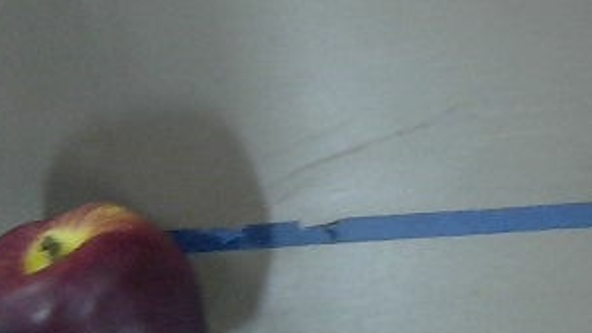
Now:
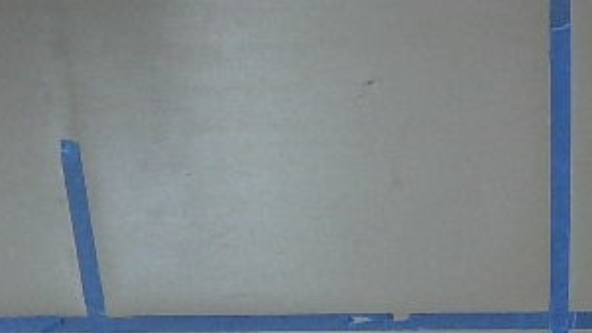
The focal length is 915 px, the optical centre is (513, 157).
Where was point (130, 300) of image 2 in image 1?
out of view
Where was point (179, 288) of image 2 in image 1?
out of view
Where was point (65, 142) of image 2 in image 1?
out of view
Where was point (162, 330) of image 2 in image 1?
out of view
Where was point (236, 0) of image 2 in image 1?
out of view
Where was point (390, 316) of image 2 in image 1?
out of view
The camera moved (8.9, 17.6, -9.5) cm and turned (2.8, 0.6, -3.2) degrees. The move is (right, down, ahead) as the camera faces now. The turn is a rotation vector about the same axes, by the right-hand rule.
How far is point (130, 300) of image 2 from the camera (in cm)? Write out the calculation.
In image 1: out of view, so can't triangulate
Depth by eye ≈ 48.1 cm
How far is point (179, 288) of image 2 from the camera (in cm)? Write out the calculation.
In image 1: out of view, so can't triangulate
Depth by eye ≈ 47.8 cm
